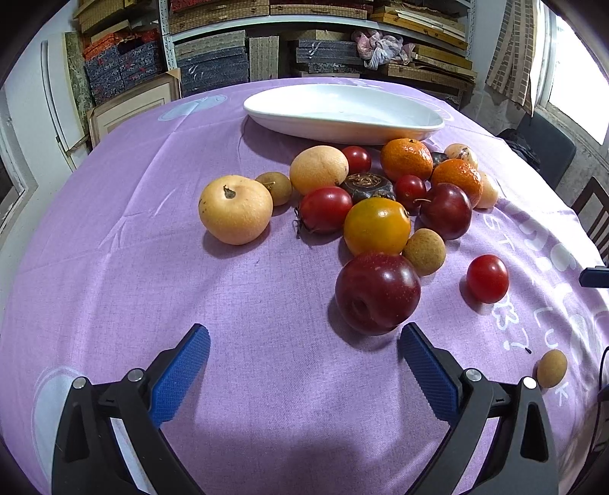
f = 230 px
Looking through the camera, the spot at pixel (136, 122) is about 40.2cm away.
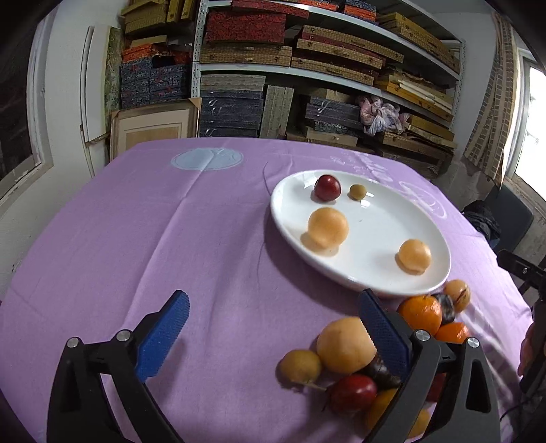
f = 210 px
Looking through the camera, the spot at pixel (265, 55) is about 87.8cm away.
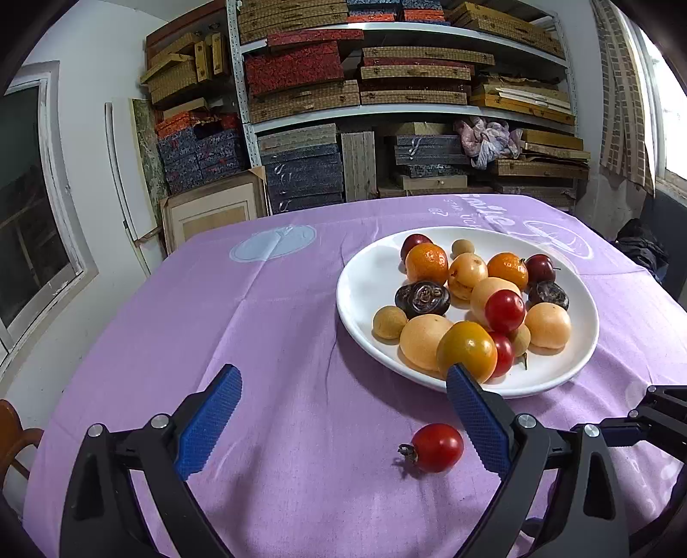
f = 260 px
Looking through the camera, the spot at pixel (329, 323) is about 25.6cm away.
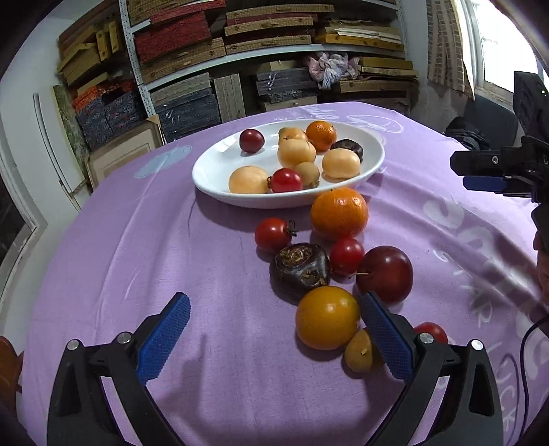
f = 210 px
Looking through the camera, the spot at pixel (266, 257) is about 18.2cm away.
